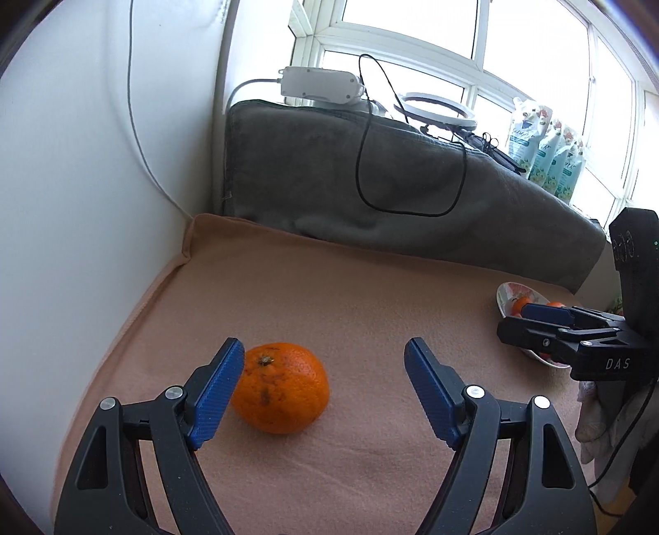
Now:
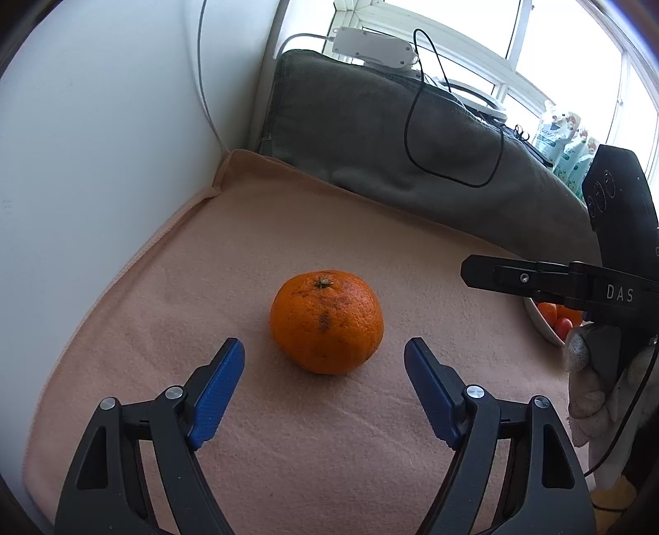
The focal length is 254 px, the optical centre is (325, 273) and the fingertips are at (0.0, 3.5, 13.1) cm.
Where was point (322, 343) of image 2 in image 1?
[266, 413]
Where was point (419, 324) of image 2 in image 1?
[380, 373]
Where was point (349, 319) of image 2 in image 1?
[286, 393]
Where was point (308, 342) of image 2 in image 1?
[254, 412]
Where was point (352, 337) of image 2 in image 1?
[292, 407]
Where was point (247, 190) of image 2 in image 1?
[215, 252]
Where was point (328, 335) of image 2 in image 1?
[269, 407]
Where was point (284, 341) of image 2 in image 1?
[239, 410]
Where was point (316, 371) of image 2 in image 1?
[271, 432]
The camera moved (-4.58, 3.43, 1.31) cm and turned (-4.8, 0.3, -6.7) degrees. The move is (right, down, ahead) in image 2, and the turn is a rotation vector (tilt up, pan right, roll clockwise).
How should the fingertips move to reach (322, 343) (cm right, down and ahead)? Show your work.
Same point in image 1: (266, 413)
Lens distortion: too large to triangulate
Depth ≈ 13.4 cm
Right of the camera = (x - centre x) × depth / focal length = (322 - 325) × 13.4 / 254 = -0.2 cm
Down from the camera = (y - centre y) × depth / focal length = (343 - 273) × 13.4 / 254 = 3.7 cm
From the fingertips = (right, down, depth) - fingertips = (-0.2, 3.7, 13.4) - (0.0, 3.5, 13.1) = (-0.2, 0.2, 0.3) cm
Would closing now pinch that exact spot? yes
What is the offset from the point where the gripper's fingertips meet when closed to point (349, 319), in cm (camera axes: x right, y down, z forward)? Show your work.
Same point in image 1: (286, 393)
Lens distortion: small
Corrected for the turn = (286, 393) rotated by (4.8, -0.3, 6.7) degrees = (274, 363)
Shift in x = 274 - 349 = -75 px
Pixels from centre = 274 - 325 = -51 px
Depth = (focal length × move right - pixels from centre × move ahead) / shift = (254 × (-4.58) - (-51) × 1.31) / (-75) = (-1163.32 - (-66.81)) / (-75) = -1096.51 / (-75) = 14.6 cm
Right of the camera = (x - centre x) × depth / focal length = (349 - 325) × 14.6 / 254 = 1.4 cm
Down from the camera = (y - centre y) × depth / focal length = (319 - 273) × 14.6 / 254 = 2.6 cm
From the fingertips = (right, down, depth) - fingertips = (1.4, 2.6, 14.6) - (0.0, 3.5, 13.1) = (1.4, -0.9, 1.5) cm
Would closing now pinch that exact spot? no
